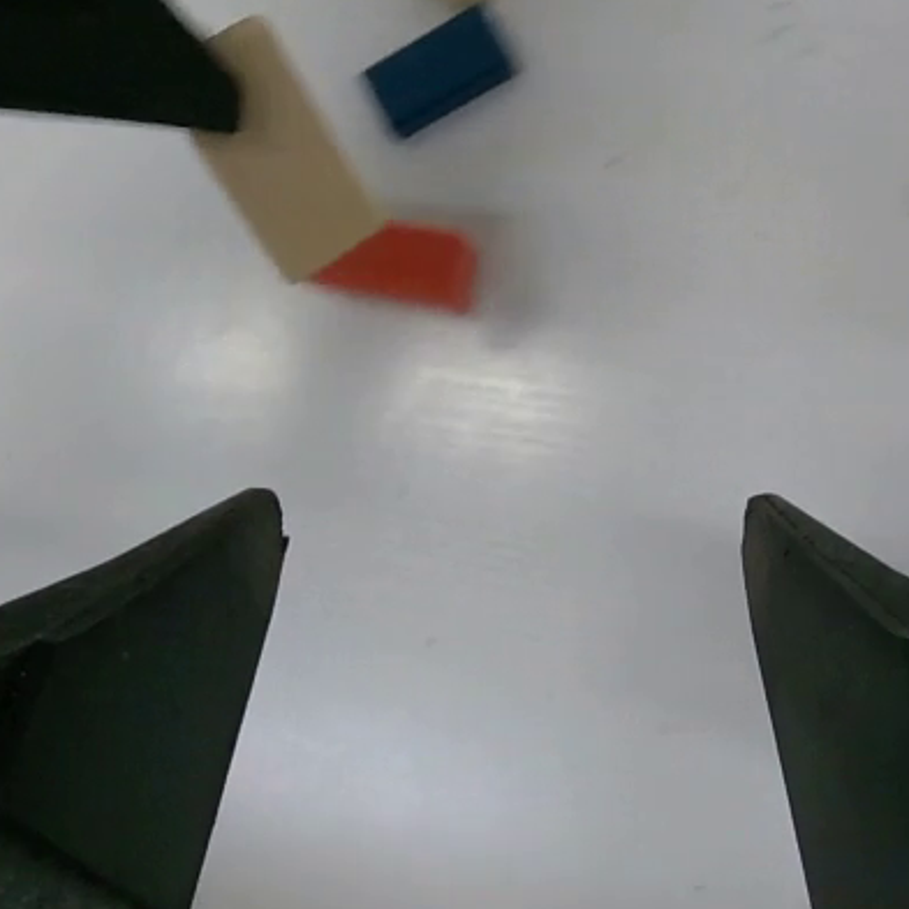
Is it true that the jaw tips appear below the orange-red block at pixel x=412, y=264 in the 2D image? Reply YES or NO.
YES.
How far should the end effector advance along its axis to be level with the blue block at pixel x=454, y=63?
About 26.1 centimetres, forward only.
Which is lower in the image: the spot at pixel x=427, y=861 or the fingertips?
In the image, the spot at pixel x=427, y=861 appears lower than the fingertips.
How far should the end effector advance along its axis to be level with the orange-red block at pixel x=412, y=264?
About 18.4 centimetres, forward only.
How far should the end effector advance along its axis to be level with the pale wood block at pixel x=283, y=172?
About 10.5 centimetres, forward only.
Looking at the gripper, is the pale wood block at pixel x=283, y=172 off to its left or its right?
That's left.
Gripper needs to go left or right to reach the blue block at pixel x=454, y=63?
I'm going with left.
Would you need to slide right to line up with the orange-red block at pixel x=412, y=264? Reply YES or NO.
NO
